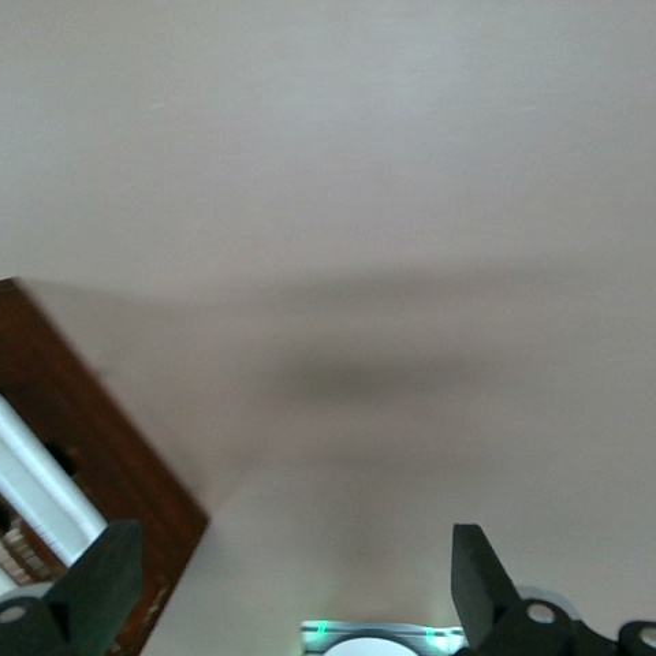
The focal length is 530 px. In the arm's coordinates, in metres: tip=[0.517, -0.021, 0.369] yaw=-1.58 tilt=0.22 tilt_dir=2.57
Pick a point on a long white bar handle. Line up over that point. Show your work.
Long white bar handle: at (21, 466)
Where the gripper would land: (361, 259)
Gap right in the picture ≈ -0.275 m
Gap up in the picture ≈ -0.147 m
Picture right, in the arm's axes = (cos(yaw), sin(yaw)) = (cos(-1.58), sin(-1.58)) = (-0.009, -1.000)
Picture up, in the arm's axes = (-sin(yaw), cos(yaw)) = (1.000, -0.009)
Move = gap right · picture right + gap up · picture up = -0.275 · (-0.009, -1.000) + (-0.147) · (1.000, -0.009) = (-0.145, 0.276) m
Goal = tip + move = (0.517, -0.021) + (-0.145, 0.276) = (0.372, 0.255) m
Distance to move = √((-0.145)² + 0.276²) = 0.312 m
Lined up to begin with (within 0.02 m)? 0.312 ≥ 0.02, so no
